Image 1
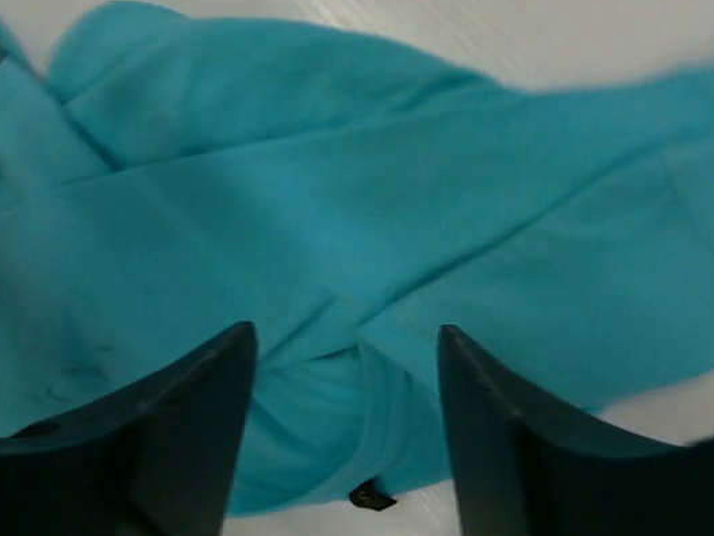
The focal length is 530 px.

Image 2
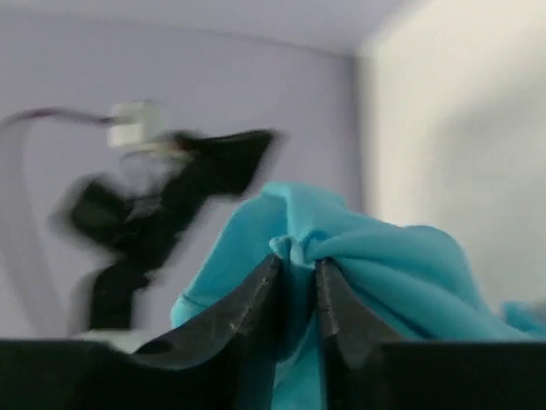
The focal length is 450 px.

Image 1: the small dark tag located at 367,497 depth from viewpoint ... 0.25 m
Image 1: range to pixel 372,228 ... 0.24 m
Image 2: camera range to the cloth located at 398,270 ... 0.14 m
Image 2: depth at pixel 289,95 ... 0.84 m
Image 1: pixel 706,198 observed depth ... 0.20 m
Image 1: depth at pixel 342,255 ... 0.25 m
